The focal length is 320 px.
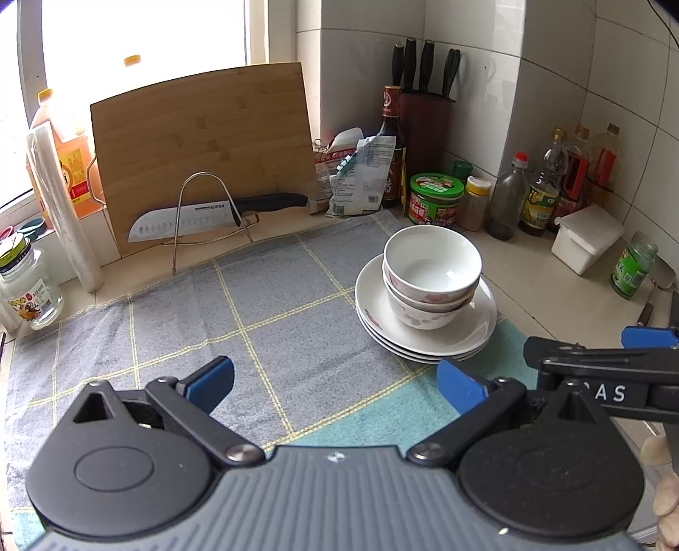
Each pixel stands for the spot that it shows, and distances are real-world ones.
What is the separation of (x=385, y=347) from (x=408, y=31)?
2.083 ft

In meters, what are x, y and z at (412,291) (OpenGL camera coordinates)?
(0.077, -0.007, -0.318)

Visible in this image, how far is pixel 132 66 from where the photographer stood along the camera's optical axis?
342 mm

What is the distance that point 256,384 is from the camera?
0.335 meters

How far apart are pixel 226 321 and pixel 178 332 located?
6.9cm

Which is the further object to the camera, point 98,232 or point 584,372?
point 98,232

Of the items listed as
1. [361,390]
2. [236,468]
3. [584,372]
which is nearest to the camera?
[236,468]

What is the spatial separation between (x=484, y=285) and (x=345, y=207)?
0.302m

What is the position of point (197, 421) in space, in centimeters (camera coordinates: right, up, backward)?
(-3.7, -3.7, -7.3)

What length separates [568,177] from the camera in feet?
1.640

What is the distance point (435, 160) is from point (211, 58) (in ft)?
1.747

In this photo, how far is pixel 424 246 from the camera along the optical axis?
380mm

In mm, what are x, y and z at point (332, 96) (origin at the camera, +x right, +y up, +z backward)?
(-9, 366, -538)

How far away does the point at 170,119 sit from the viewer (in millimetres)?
383

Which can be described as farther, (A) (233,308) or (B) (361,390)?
(A) (233,308)

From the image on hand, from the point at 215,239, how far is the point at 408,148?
0.411 m

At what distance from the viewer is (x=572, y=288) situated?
0.466 metres

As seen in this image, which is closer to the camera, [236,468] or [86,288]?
[236,468]

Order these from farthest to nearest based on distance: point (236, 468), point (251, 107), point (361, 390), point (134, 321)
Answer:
1. point (251, 107)
2. point (134, 321)
3. point (361, 390)
4. point (236, 468)

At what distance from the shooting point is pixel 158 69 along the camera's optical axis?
44.5cm

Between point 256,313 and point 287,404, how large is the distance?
0.471 feet

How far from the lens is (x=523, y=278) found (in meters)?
0.483

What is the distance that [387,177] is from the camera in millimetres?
565
